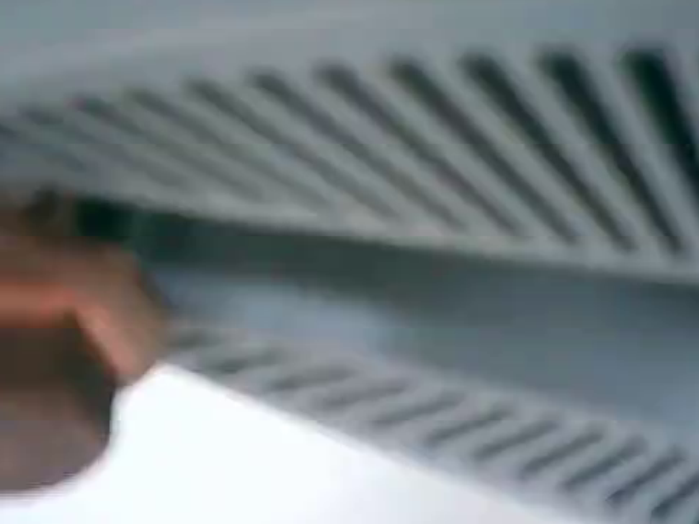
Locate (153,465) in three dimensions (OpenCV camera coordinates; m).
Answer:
(-0.066, 0.068, 0.215)

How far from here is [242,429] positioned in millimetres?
227

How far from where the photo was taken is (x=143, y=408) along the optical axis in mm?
228

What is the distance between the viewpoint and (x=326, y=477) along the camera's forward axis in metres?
0.218

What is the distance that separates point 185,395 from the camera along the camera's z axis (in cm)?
23.4

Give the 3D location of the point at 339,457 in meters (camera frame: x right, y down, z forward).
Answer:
(-0.004, 0.068, 0.224)

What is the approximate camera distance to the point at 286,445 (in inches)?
8.86

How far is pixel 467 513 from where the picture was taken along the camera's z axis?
0.706 ft

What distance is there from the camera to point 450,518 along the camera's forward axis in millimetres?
213

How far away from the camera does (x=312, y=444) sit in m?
0.226

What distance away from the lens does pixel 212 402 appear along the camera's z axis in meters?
0.233
